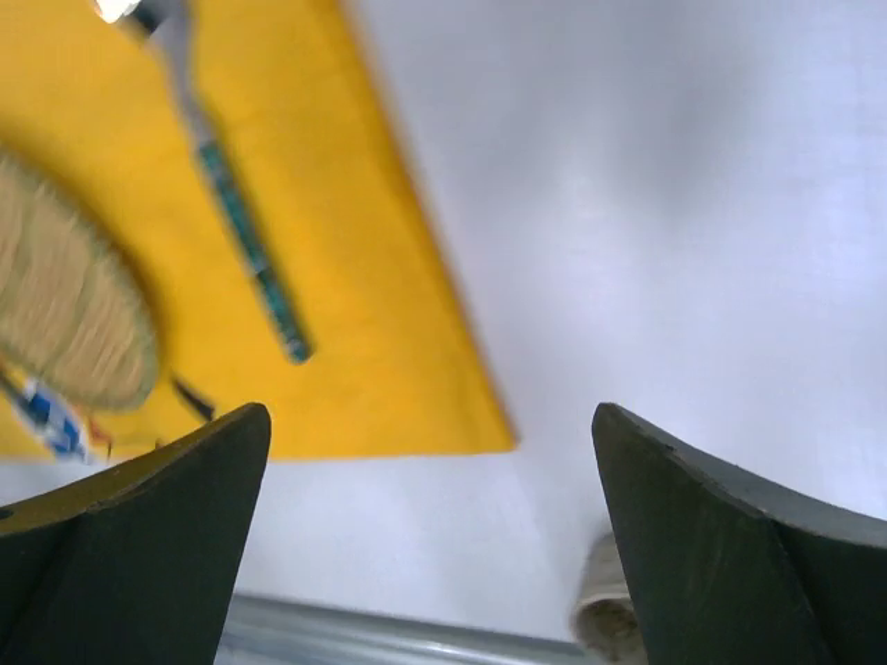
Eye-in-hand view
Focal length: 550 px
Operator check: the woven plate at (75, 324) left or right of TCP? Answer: Left.
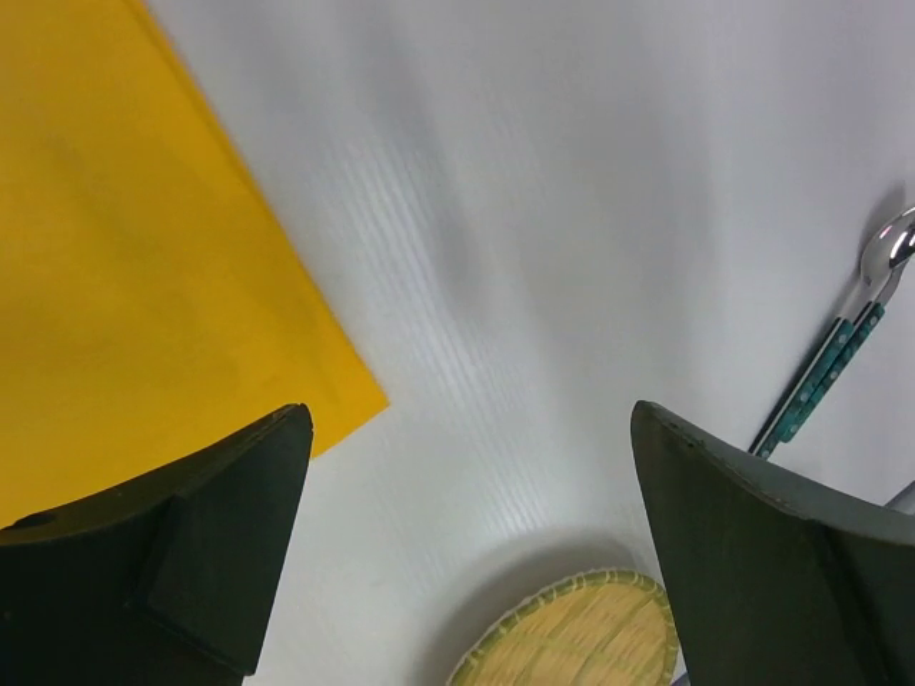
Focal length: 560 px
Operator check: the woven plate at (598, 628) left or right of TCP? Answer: Right.
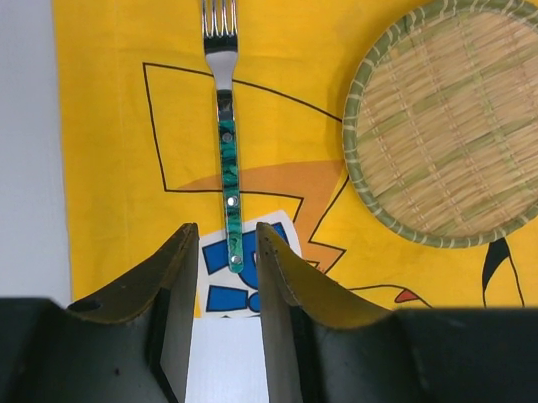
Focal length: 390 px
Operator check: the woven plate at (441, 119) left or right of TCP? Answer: Right.
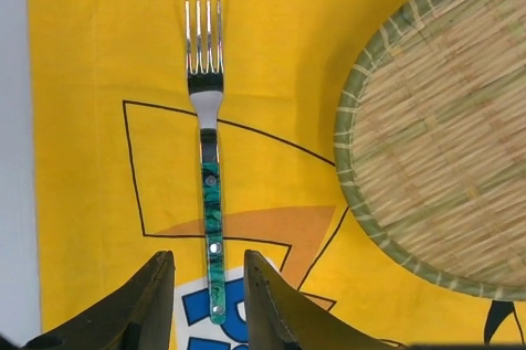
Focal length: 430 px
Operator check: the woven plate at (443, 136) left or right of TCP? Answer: Right.
